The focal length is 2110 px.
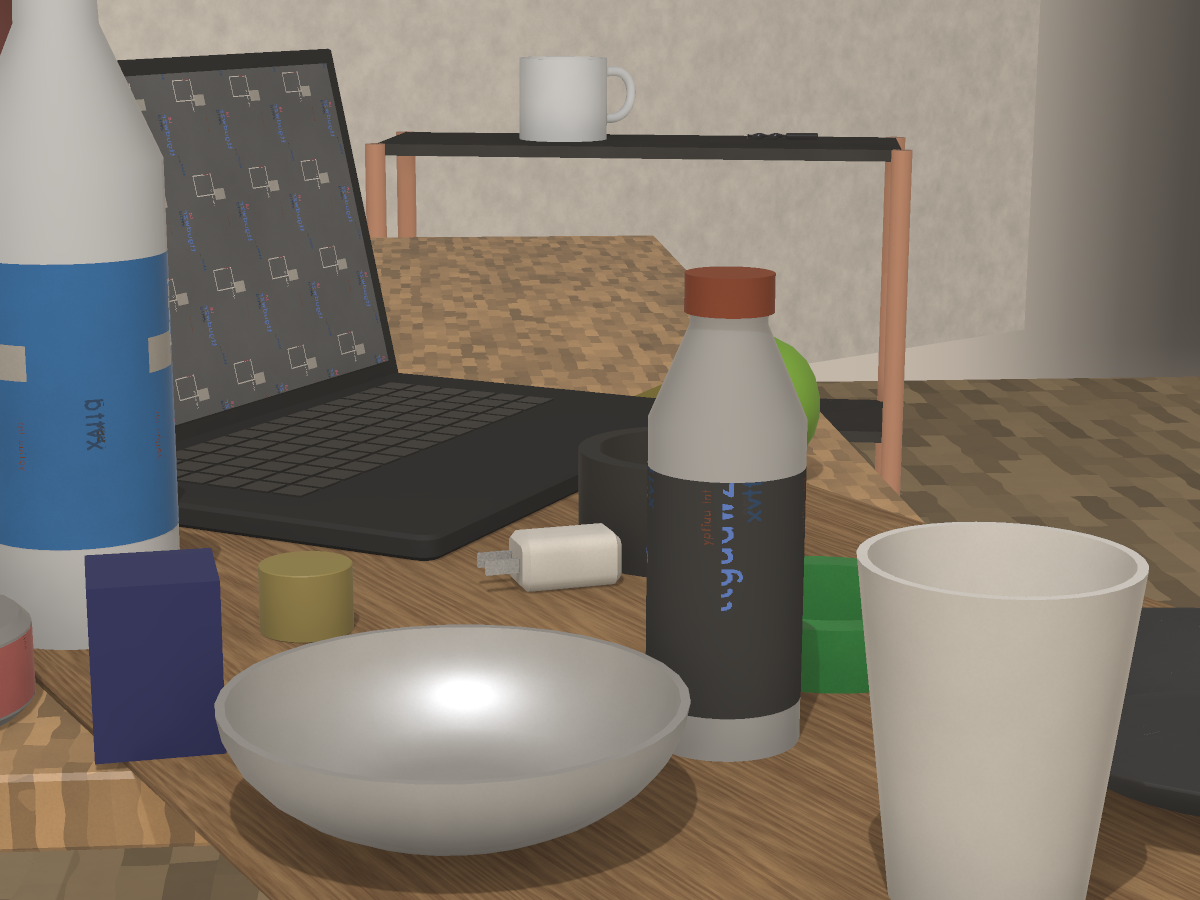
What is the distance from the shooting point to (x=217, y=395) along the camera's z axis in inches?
45.55

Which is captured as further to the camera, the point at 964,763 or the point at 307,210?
the point at 307,210

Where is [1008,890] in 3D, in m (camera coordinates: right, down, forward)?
(0.111, 0.119, 0.571)

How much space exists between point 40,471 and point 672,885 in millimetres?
325

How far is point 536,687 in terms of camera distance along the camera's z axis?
2.339ft

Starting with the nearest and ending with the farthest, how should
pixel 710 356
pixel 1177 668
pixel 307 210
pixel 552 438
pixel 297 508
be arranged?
pixel 710 356 < pixel 1177 668 < pixel 297 508 < pixel 552 438 < pixel 307 210

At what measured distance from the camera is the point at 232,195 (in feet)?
3.90

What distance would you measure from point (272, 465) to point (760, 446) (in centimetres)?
44.2

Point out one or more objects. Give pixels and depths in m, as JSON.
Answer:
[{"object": "block", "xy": [154, 654], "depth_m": 0.696}, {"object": "cup", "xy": [995, 702], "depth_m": 0.553}]

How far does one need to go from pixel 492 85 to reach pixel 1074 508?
5.597 feet

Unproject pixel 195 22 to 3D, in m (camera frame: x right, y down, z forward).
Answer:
(-0.850, -0.898, 4.431)

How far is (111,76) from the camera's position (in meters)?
0.80

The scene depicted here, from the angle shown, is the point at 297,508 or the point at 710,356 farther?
the point at 297,508

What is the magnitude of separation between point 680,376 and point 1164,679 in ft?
0.73

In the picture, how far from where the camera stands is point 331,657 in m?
0.70

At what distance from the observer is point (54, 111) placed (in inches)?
30.70

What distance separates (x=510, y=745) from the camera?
700mm

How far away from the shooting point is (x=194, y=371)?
3.746 ft
